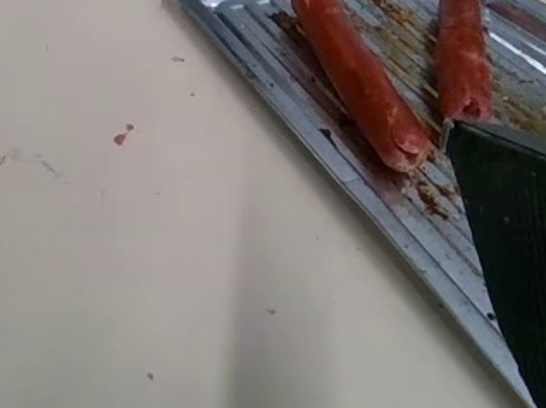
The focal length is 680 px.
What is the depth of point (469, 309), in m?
0.17
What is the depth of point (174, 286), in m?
0.17
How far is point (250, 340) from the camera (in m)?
0.16
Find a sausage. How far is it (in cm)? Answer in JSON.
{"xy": [388, 123], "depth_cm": 20.2}
